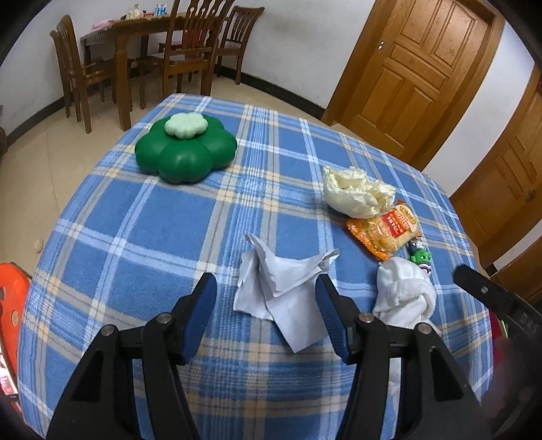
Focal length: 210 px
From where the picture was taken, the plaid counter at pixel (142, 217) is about 13.5 centimetres away.
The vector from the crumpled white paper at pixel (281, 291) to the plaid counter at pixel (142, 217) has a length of 11.2 centimetres.
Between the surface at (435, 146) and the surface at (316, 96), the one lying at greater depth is the surface at (316, 96).
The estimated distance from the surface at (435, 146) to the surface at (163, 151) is 182.0 centimetres.
